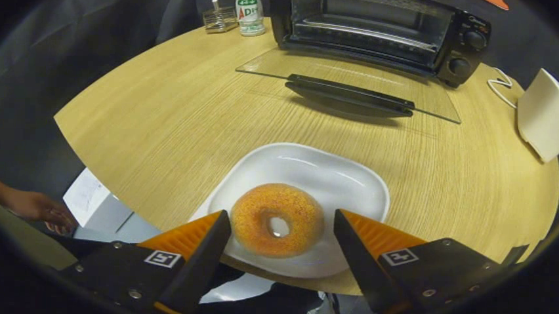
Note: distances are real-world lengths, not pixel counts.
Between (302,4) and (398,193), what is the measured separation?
396 mm

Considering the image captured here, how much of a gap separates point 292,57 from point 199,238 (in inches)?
13.58

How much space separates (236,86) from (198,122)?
89 millimetres

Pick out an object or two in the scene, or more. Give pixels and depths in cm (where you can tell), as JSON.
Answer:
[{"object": "sugary ring doughnut", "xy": [277, 219]}, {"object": "glossy plate", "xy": [329, 174], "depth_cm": 20.2}]

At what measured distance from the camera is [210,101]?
29.0 centimetres

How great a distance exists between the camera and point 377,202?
0.585 feet

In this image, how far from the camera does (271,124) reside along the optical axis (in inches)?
9.85

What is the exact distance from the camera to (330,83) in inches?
8.69

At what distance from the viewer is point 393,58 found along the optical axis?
0.281m

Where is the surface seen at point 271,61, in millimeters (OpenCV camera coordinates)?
(-14, -187, 334)

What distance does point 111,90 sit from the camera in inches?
15.06

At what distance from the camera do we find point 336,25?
0.964 ft

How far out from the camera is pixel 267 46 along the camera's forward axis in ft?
1.236

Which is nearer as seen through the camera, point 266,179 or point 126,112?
point 266,179

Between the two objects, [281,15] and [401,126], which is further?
[281,15]

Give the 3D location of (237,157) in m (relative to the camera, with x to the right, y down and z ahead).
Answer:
(-0.045, 0.000, 0.229)

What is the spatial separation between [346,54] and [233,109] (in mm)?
220

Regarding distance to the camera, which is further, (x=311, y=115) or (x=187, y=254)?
(x=311, y=115)
